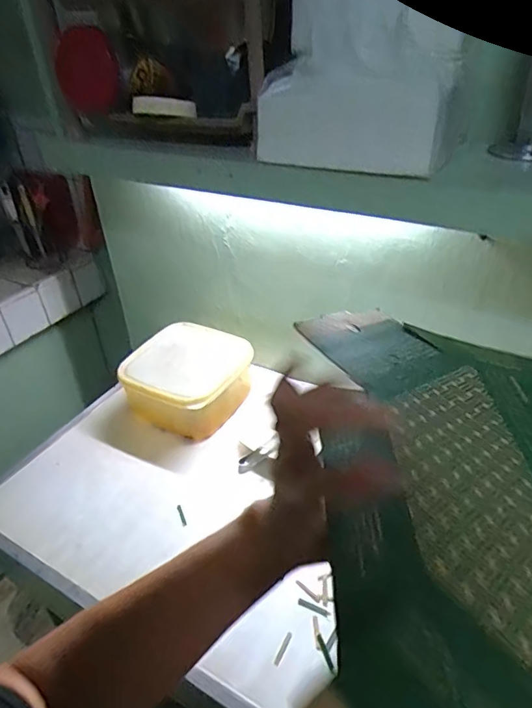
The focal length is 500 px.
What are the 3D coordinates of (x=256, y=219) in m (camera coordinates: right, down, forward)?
(-0.017, -0.244, 0.899)

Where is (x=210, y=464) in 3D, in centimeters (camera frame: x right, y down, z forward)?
(-9.7, 19.4, 86.8)

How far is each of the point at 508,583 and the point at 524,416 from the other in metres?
0.164

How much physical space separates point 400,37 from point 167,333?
2.163 feet

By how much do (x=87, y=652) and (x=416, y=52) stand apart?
60.2 centimetres

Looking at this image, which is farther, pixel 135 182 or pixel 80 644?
pixel 135 182

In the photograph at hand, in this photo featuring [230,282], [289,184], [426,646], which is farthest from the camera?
[230,282]

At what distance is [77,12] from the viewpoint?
2.339 feet

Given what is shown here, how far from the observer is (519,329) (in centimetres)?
76.1

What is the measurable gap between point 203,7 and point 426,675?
789 millimetres

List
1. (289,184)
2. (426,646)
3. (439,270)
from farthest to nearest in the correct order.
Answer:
(439,270) → (289,184) → (426,646)

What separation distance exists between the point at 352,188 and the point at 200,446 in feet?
1.662

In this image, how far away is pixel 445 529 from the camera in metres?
0.242

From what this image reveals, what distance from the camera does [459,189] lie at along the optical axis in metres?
0.657

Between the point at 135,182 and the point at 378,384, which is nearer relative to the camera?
the point at 378,384

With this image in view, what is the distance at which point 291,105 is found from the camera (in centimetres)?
56.9

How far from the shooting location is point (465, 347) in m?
0.431

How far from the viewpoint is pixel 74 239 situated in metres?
1.458

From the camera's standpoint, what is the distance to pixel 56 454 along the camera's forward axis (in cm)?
90.6

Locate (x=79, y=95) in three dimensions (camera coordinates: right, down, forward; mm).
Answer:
(-286, -397, 761)

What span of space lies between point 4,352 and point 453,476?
127.7 centimetres

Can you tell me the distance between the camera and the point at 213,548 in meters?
0.333

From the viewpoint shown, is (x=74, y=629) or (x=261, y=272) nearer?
(x=74, y=629)
